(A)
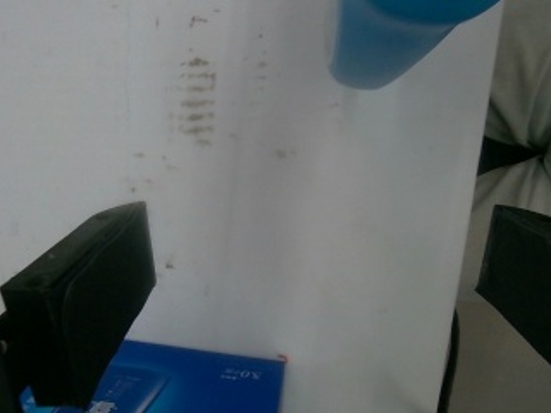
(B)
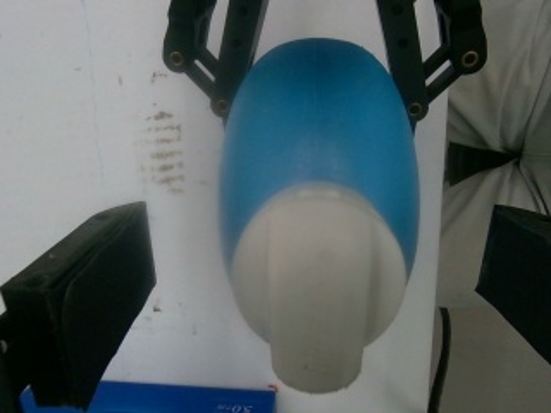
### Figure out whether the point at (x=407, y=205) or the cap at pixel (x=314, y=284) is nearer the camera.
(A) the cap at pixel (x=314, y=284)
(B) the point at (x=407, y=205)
A

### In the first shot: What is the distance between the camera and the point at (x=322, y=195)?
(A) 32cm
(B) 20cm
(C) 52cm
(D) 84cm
A

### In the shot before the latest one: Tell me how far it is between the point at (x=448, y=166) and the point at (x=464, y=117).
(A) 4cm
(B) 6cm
A

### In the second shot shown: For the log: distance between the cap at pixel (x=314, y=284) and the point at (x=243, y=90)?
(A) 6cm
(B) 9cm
A

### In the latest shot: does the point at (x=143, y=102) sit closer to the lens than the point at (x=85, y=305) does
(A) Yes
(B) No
B

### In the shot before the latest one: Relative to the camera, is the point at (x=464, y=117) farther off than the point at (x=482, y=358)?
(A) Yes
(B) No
B

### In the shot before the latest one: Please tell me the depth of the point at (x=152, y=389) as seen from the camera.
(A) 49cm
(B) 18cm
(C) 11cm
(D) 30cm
D

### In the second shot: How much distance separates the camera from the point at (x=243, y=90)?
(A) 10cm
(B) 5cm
A

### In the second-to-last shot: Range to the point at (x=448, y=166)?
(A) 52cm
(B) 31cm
B

